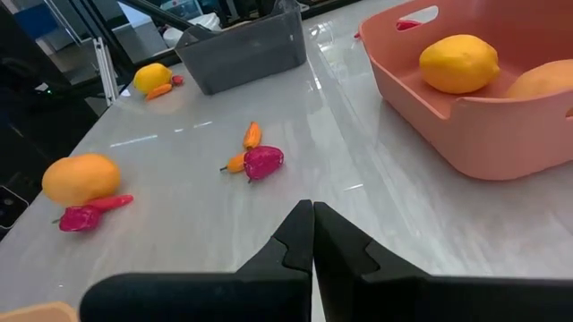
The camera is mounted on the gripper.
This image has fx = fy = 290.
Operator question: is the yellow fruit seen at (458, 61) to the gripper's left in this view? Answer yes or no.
no
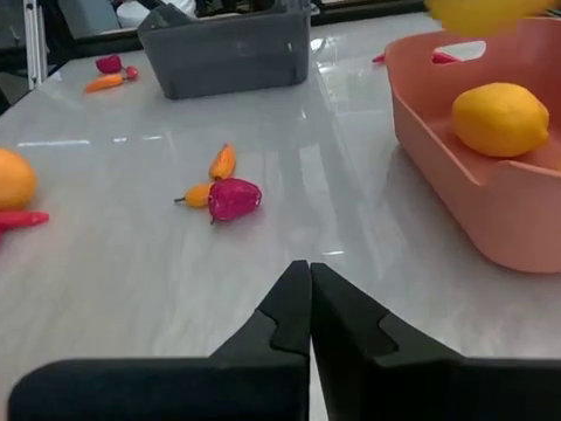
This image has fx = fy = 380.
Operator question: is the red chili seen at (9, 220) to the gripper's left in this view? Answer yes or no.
yes
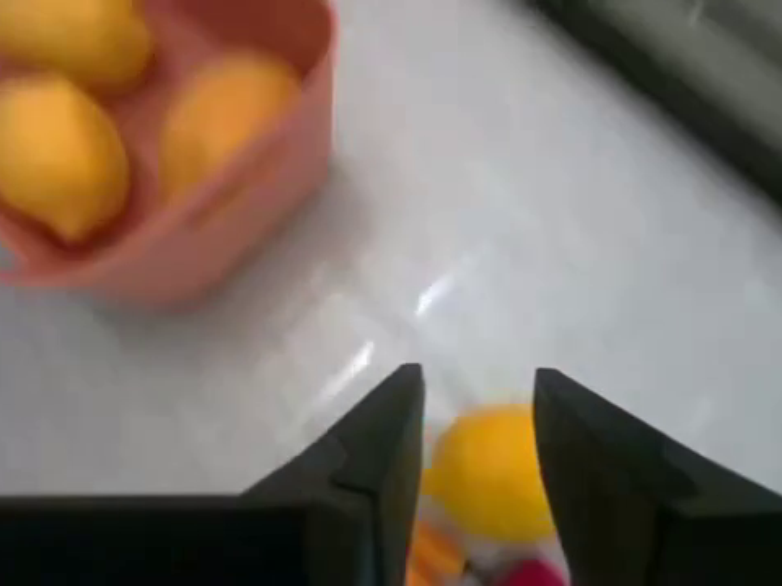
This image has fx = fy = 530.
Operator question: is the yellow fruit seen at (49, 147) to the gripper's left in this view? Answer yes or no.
yes
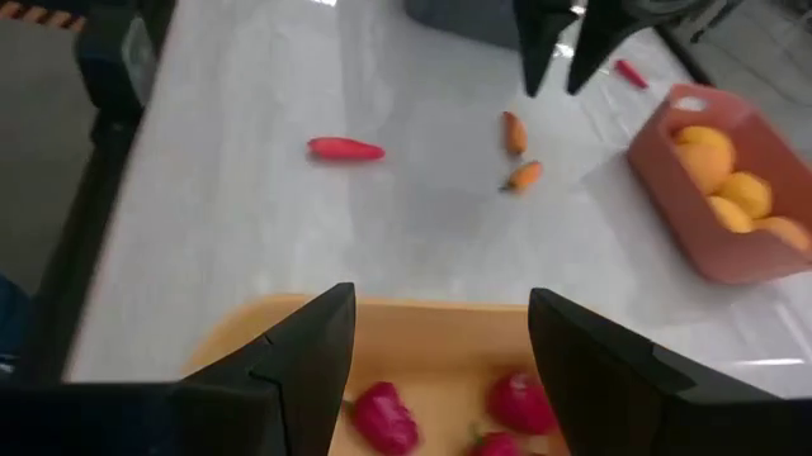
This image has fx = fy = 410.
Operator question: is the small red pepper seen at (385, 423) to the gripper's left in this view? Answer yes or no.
yes
